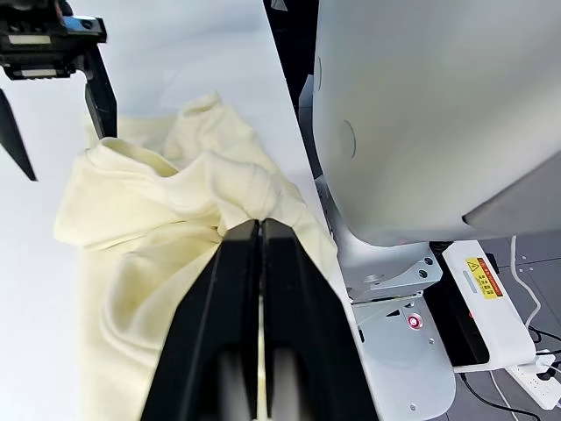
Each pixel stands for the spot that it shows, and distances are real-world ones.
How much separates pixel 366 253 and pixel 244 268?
20.6cm

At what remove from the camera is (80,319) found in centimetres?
18.1

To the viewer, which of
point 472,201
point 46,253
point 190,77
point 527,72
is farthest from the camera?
point 190,77

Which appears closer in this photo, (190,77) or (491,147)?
(491,147)

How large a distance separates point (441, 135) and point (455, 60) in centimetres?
2.4

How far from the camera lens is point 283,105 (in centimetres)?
32.3

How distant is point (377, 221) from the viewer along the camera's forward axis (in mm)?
155

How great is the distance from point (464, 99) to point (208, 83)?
0.335 m

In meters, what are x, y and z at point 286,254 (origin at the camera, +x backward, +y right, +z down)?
(-0.070, 0.002, 0.009)

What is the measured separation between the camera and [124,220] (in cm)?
17.4

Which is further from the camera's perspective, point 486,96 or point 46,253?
point 46,253

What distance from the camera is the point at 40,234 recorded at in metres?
0.225

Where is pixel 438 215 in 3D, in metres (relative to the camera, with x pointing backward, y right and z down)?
(-0.118, 0.070, -0.003)

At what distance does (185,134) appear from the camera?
0.255m

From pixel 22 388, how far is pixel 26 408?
0.013m

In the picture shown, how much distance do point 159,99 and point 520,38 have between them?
13.87 inches

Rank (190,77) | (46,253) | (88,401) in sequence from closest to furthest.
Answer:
(88,401)
(46,253)
(190,77)

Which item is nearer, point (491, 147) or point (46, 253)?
point (491, 147)

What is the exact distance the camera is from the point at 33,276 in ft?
0.669

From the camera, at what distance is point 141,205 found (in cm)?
16.9

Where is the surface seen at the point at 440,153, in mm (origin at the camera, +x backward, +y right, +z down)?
(-101, 61, -26)

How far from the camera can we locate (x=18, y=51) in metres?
0.167

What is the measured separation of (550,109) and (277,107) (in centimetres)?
28.6
